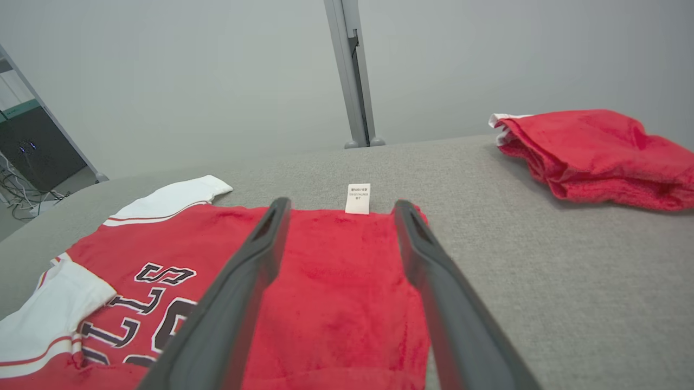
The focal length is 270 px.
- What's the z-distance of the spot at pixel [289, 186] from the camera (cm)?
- 35.9 centimetres
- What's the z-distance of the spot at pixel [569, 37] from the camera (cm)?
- 51.3 centimetres
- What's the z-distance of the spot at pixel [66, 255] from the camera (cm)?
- 30.3 centimetres
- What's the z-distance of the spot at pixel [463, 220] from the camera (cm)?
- 24.5 centimetres
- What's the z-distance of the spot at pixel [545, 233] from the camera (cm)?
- 21.6 centimetres
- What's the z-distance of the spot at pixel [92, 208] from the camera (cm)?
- 43.9 centimetres
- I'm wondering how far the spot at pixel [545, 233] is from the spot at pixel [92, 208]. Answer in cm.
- 64.0 centimetres
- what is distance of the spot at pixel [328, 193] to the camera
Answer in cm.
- 32.3 centimetres
